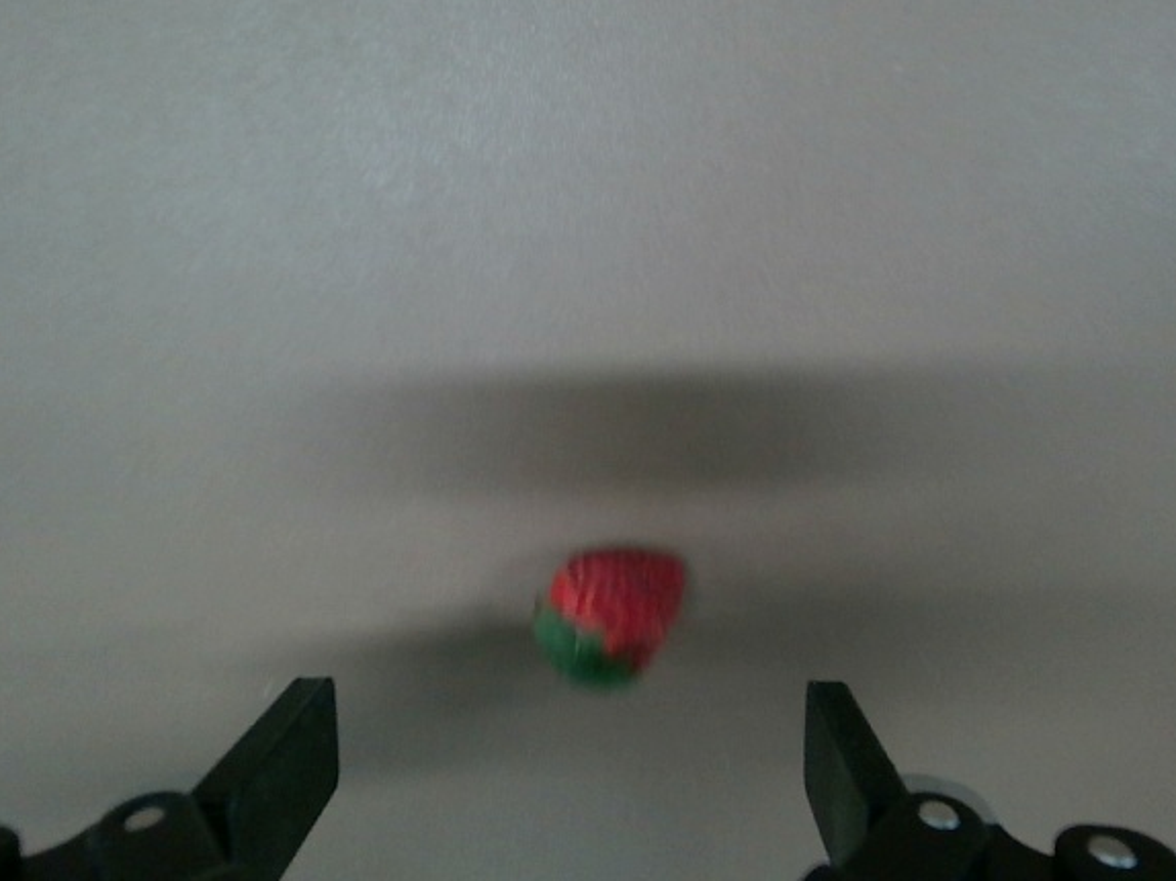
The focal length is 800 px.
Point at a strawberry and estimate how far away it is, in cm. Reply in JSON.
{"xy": [605, 615], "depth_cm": 18.5}
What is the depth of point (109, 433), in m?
0.191
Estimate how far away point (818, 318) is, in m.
0.198
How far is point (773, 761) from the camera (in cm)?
21.6
